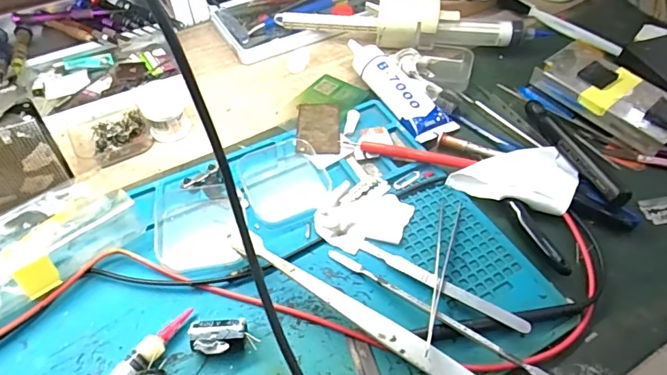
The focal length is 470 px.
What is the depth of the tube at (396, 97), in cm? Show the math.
Edges: (350, 40), (437, 135)
Actual size ≈ 11.9 cm
Size in pixels = sqrt((437 - 350)^2 + (135 - 40)^2) = 129 px
Depth = focal length * actual size / size in pixels = 470 * 11.9 / 129 = 43.4 cm
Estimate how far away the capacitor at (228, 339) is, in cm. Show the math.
Edges: (189, 344), (259, 340)
Actual size ≈ 4.3 cm
Size in pixels = sqrt((259 - 189)^2 + (344 - 340)^2) = 70 px
Depth = focal length * actual size / size in pixels = 470 * 4.3 / 70 = 28.9 cm
